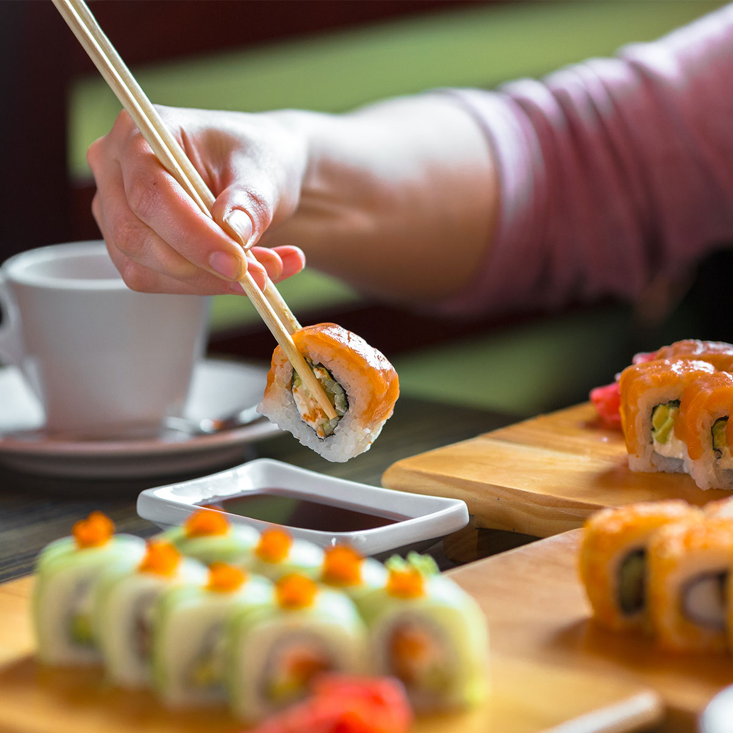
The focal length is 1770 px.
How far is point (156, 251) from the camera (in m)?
0.68
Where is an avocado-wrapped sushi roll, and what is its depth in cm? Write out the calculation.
Location: (428, 636)
Edge pixels: (388, 561), (465, 707)
Span in pixels = √((465 - 388)² + (707 - 561)²) = 165 px
Physical span ≈ 4.7 cm
Depth = focal length × physical span / span in pixels = 1770 × 4.7 / 165 = 50.4 cm
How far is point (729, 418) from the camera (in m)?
0.69
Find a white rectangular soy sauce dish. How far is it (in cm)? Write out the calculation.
Location: (319, 490)
Edge pixels: (146, 490), (465, 523)
Span in pixels = √((465 - 146)² + (523 - 490)²) = 321 px
Physical span ≈ 12.1 cm
Depth = focal length × physical span / span in pixels = 1770 × 12.1 / 321 = 66.7 cm
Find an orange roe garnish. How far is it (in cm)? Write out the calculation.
Location: (205, 523)
Edge pixels: (183, 525), (228, 521)
Span in pixels = √((228 - 183)² + (525 - 521)²) = 45 px
Physical span ≈ 1.4 cm
Depth = focal length × physical span / span in pixels = 1770 × 1.4 / 45 = 55.1 cm
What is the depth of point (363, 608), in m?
0.51
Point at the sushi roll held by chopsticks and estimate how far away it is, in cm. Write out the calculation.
Location: (341, 386)
Edge pixels: (278, 347), (377, 436)
Span in pixels = √((377 - 278)² + (436 - 347)²) = 133 px
Physical span ≈ 5.0 cm
Depth = focal length × physical span / span in pixels = 1770 × 5.0 / 133 = 66.5 cm
